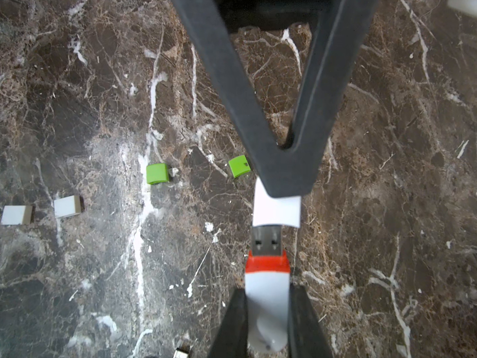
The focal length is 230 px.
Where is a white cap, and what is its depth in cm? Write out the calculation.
Pixel: (276, 211)
Edges: (253, 201), (300, 205)
Apparent size = √((300 − 253)² + (205 − 201)²) = 47 px
Physical size ≈ 1.7 cm
Distance = focal length × physical size ÷ apparent size = 230 × 1.7 ÷ 47 = 8.3 cm
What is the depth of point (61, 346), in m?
0.196
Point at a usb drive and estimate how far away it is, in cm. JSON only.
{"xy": [266, 271], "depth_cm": 8.7}
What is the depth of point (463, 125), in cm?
26.7
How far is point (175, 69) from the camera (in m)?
0.245
